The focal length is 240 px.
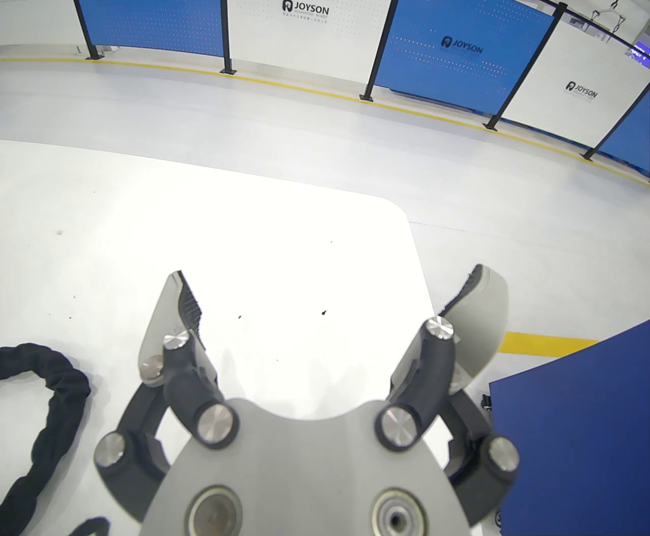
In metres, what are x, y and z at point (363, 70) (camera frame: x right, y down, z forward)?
(0.519, -1.870, 2.294)

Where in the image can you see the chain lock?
(56, 400)

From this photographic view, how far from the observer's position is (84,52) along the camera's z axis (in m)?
2.278

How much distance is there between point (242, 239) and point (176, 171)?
18.2 centimetres

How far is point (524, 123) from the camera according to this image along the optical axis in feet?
8.166

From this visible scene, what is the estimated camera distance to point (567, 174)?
2216 millimetres

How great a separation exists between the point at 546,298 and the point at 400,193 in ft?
3.298

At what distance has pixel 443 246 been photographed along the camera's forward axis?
1321mm

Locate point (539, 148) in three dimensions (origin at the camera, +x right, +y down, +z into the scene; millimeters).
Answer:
(2554, -1254, 2480)

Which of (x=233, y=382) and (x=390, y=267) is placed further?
(x=390, y=267)

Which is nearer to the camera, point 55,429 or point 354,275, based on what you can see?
point 55,429

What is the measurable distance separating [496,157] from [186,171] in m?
2.724

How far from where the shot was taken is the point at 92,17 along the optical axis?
201.0 cm

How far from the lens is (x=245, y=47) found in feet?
7.262

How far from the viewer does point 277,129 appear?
5.873 feet

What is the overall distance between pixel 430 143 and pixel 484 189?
62.8cm

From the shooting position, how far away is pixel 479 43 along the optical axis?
79.05 inches

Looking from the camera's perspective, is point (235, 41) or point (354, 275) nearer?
point (354, 275)
